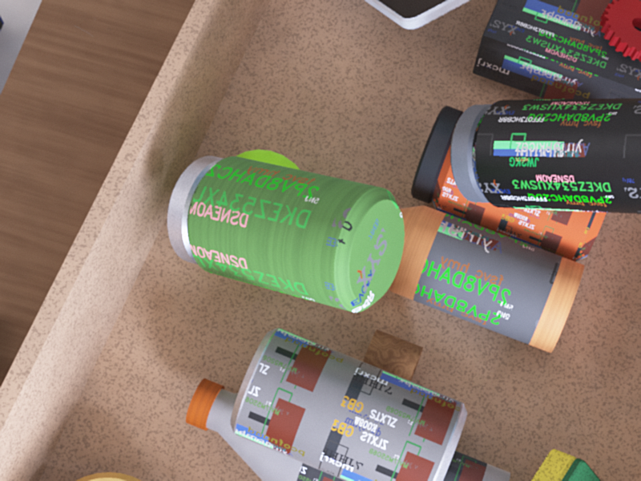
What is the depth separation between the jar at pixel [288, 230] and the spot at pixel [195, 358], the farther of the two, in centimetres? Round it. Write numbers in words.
Thirteen centimetres
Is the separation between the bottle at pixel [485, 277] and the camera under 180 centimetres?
Yep
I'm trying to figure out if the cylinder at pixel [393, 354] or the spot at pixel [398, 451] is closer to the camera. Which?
The spot at pixel [398, 451]
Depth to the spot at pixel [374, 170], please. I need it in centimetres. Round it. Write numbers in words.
Eighty-nine centimetres
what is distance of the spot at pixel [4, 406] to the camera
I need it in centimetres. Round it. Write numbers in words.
Seventy-two centimetres
